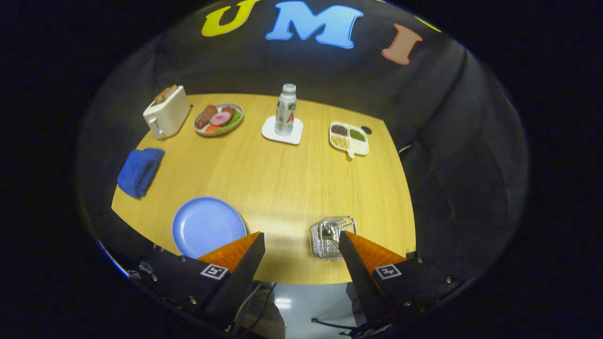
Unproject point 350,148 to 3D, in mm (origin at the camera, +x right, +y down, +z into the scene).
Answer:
(163, -114, 531)

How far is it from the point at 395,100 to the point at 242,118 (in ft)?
2.35

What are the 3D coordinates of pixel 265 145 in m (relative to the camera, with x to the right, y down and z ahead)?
(-0.131, -0.112, 0.484)

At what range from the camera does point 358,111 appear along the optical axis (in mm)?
699

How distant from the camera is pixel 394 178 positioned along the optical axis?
0.51m

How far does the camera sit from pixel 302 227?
366 millimetres

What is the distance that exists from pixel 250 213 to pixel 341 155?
1.188 ft

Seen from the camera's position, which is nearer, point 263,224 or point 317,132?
point 263,224

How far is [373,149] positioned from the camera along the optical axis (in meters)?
0.57

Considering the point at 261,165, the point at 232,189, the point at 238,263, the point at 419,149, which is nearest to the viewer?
the point at 238,263

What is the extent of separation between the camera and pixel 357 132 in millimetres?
589

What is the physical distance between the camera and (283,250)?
0.33 m

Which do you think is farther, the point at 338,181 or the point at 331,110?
the point at 331,110

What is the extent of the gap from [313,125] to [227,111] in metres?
0.35

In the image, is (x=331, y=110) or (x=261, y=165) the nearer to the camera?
(x=261, y=165)

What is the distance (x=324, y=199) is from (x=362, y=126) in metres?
0.44

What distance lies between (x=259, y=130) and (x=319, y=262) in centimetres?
51.2

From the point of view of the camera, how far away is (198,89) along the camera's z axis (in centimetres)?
57.6

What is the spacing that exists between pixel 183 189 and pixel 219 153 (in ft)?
0.57

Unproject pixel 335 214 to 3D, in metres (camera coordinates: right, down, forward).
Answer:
(0.081, 0.121, 0.398)

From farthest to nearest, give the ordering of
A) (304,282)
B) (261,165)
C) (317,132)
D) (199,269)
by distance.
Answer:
(317,132) > (261,165) > (304,282) > (199,269)

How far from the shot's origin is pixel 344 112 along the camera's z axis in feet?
2.24

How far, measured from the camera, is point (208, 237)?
292 millimetres
